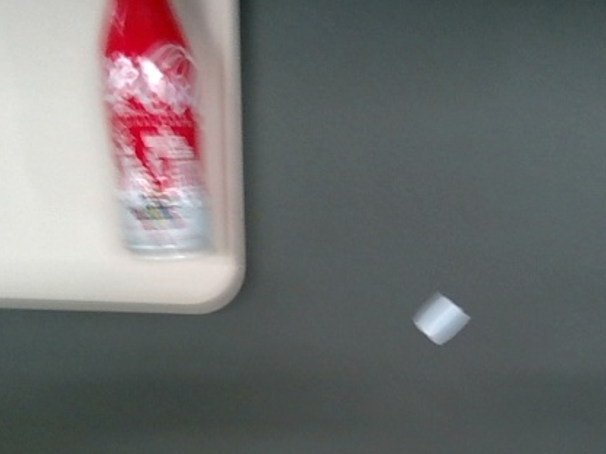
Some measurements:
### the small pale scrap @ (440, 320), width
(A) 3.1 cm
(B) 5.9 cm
(A)

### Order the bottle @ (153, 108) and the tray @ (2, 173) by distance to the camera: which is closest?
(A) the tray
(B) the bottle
(B)

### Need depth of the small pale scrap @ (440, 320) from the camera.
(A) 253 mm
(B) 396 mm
(B)

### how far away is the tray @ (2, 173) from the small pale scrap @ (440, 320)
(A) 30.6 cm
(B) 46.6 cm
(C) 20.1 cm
(A)

